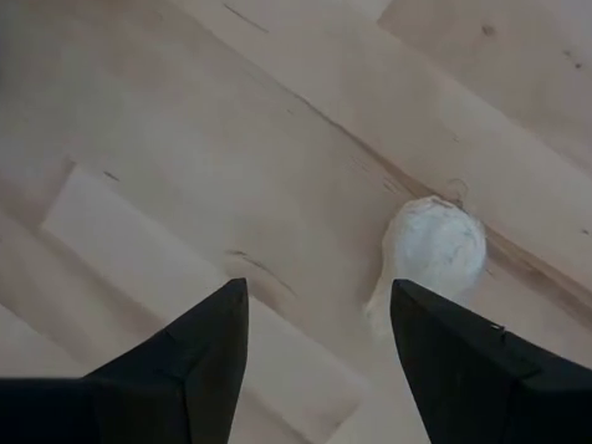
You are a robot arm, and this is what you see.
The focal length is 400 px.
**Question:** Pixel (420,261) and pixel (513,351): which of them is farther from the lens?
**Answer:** Pixel (420,261).

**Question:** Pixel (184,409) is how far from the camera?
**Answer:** 2.2 in.

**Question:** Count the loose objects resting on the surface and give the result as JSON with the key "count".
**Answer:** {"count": 1}

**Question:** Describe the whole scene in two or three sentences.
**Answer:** A wooden surface with long planks and dark grain marks runs diagonally across the view. A whitish, rounded object that tapers at one end, resembling a garlic bulb, lies on it toward the right. Two black gripper fingers reach in from the bottom of the picture.

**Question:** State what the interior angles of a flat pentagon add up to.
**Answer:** 540 degrees

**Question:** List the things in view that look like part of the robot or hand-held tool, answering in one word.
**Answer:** Gripper

